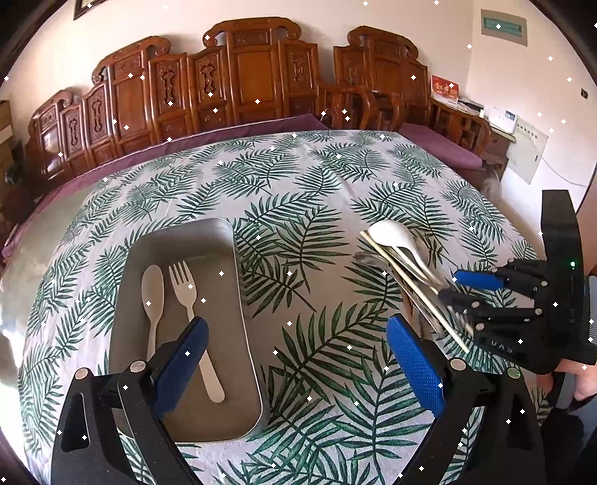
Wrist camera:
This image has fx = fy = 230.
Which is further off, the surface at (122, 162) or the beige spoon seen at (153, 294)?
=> The surface at (122, 162)
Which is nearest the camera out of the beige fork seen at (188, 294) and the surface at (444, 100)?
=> The beige fork seen at (188, 294)
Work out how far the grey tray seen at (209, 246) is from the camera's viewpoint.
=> 24.9 centimetres
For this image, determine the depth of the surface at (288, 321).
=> 21.2 centimetres
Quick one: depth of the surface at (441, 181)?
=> 42.2 centimetres
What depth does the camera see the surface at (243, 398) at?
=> 16.0 centimetres
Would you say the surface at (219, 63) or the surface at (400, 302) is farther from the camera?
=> The surface at (219, 63)
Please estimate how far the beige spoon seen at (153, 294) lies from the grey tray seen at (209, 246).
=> 8.6 centimetres
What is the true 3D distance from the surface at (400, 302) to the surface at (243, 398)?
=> 18.1 centimetres
